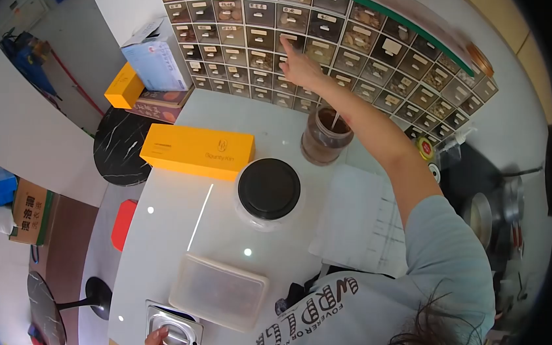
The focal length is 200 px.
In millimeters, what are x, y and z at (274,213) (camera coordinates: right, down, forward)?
(-1, 78, 374)

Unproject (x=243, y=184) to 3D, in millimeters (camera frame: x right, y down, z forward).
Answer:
(-62, 24, 387)

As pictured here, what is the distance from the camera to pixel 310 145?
0.550 m

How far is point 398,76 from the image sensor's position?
0.465 meters

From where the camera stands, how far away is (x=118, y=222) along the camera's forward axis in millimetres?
779

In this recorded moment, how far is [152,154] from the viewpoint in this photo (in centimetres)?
50.3

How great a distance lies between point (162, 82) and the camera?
2.064ft

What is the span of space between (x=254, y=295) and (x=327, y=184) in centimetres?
38.3

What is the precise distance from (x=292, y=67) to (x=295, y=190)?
0.835 feet

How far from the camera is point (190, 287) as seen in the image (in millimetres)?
389

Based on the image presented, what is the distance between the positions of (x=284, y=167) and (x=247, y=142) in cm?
17.2

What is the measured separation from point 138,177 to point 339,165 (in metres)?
0.766

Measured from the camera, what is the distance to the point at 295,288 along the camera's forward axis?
0.425 meters

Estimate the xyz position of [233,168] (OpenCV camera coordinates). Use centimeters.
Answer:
(-10.9, -0.9, 51.3)

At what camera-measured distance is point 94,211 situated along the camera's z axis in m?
1.258

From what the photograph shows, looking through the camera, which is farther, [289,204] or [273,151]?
[273,151]

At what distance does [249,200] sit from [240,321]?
331 mm

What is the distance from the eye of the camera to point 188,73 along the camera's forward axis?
606mm

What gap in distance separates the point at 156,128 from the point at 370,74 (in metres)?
0.637
